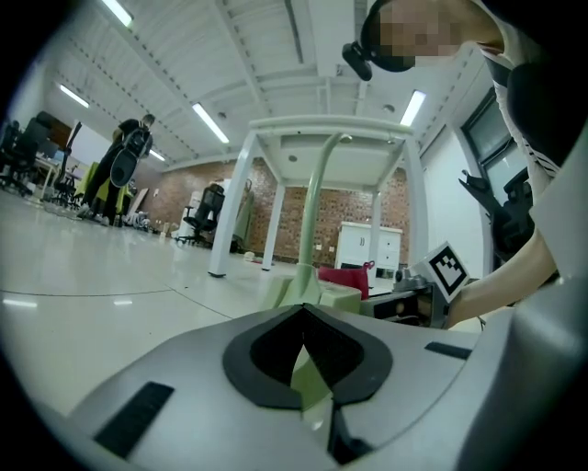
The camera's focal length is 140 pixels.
lens-to-point <277, 300> distance: 14.7 cm
point <369, 219> camera distance: 256.7 cm
depth reading for point <426, 266>: 14.4 cm
camera depth of point <240, 225>: 237.5 cm
which farther point <245, 298> or point <292, 147>: Point <292, 147>
